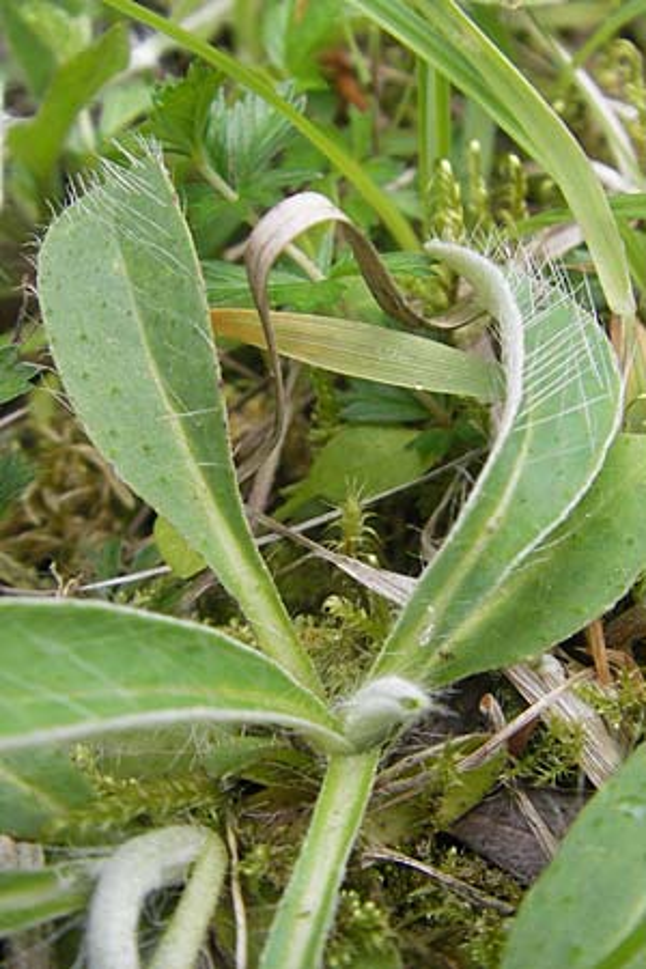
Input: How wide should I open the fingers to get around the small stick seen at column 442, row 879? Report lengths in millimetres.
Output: 1
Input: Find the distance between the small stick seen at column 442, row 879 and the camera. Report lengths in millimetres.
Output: 162
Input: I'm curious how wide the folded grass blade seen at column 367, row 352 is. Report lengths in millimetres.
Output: 5
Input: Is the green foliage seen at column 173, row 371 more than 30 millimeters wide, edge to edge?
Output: Nope
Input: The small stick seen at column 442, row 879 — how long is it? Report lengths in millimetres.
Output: 12
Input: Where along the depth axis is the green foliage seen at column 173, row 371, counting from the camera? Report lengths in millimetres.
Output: 173
